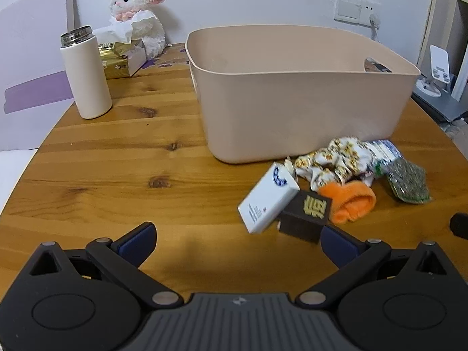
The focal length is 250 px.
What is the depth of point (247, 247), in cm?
21.3
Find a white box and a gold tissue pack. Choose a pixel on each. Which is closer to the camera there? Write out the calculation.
White box: pixel (277, 187), depth ≈ 20.2 cm
Gold tissue pack: pixel (122, 60), depth ≈ 46.3 cm
Depths: 20.2 < 46.3
Closer to the camera: white box
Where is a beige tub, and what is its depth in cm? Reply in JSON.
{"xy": [279, 90], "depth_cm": 21.4}
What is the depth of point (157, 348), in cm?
4.1
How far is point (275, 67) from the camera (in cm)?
40.2
